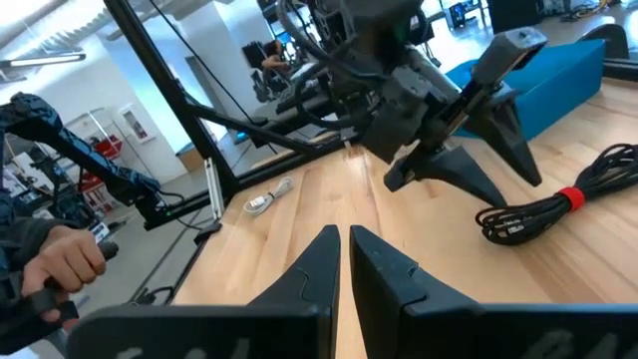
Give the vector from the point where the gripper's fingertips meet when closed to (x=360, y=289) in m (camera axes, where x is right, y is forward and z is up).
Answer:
(0.002, -0.016, -0.013)

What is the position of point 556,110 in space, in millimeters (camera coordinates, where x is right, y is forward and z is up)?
(322, 430, 95)

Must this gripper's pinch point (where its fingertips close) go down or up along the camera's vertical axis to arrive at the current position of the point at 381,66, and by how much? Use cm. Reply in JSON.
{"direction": "up", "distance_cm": 12.2}

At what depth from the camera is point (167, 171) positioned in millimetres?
4496

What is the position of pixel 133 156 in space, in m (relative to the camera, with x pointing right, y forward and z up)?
(-2.475, 4.332, 0.340)

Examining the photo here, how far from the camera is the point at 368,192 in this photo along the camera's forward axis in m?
0.503

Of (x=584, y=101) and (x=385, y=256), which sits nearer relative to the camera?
(x=385, y=256)

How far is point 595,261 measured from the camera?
0.811ft

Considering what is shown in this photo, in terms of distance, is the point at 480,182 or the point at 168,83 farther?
the point at 168,83

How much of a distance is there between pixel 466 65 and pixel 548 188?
0.395m

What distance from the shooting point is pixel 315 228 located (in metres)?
0.481

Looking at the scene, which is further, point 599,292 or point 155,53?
point 155,53

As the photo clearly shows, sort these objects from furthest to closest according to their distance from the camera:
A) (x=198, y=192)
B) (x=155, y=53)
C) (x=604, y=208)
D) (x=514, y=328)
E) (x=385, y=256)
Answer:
(x=198, y=192) → (x=155, y=53) → (x=604, y=208) → (x=385, y=256) → (x=514, y=328)

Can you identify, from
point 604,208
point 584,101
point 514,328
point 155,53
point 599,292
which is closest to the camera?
point 514,328

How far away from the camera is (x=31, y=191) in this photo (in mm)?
3594

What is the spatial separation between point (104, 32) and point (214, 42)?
1.320m

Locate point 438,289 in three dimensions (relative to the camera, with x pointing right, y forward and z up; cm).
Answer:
(2.4, 6.4, -2.2)

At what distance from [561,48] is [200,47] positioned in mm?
4800

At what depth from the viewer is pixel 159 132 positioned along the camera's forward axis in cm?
433.2

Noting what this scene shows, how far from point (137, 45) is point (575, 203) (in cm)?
77.3

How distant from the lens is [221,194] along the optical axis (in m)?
0.766

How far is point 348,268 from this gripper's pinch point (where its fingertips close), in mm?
273

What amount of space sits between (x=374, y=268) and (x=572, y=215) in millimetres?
309

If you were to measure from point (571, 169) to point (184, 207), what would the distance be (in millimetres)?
771

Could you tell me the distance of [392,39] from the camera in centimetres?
27.0

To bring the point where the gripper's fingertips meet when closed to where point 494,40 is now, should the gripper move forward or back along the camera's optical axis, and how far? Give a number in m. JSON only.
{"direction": "forward", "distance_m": 0.113}

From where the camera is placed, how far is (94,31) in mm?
3749
